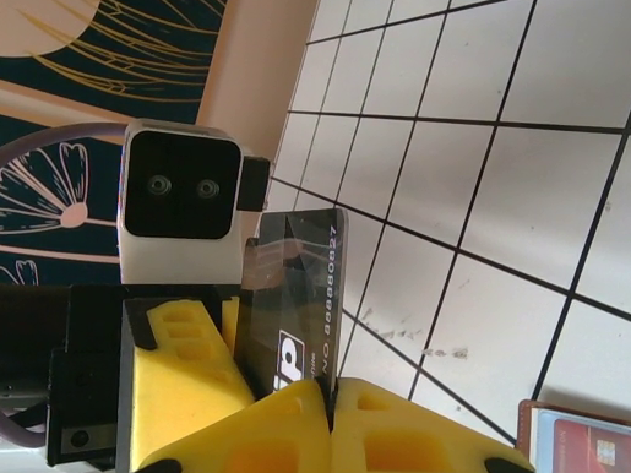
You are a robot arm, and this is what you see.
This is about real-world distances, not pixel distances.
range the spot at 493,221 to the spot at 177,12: 56.1 centimetres.
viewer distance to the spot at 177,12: 68.5 centimetres.
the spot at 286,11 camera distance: 74.4 centimetres.
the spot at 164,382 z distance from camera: 12.7 centimetres.
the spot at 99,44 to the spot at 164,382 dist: 65.9 centimetres.
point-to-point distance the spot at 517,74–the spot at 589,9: 6.0 centimetres.
